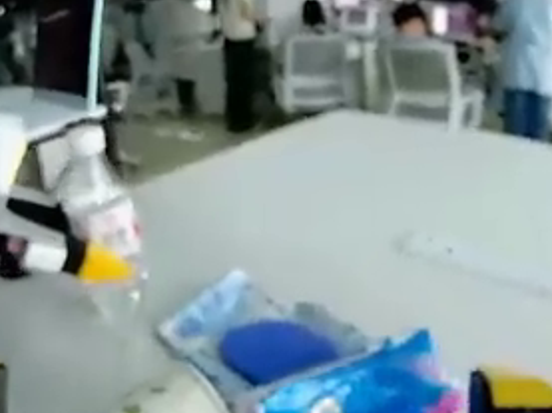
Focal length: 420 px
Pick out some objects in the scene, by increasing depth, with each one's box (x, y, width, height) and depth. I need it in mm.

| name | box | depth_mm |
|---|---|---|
| clear plastic bottle | [56, 124, 91, 205] | 339 |
| white chair | [381, 38, 103, 92] | 2227 |
| white chair | [275, 34, 74, 80] | 3039 |
| computer monitor | [339, 4, 40, 32] | 3260 |
| white chair | [124, 40, 55, 78] | 4562 |

